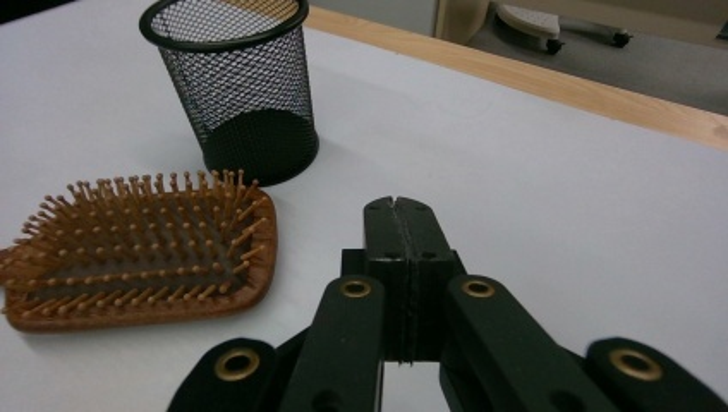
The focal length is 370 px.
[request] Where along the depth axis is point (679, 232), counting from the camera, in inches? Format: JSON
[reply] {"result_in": 8.9}
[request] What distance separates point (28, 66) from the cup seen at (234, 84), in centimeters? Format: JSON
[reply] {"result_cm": 30.5}
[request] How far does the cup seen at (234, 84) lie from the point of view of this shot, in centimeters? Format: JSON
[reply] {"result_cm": 19.7}
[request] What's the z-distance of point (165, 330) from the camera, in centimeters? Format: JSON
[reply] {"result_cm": 18.3}
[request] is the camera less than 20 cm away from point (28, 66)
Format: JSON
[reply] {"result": false}
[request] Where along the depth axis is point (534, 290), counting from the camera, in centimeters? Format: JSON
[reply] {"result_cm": 19.8}
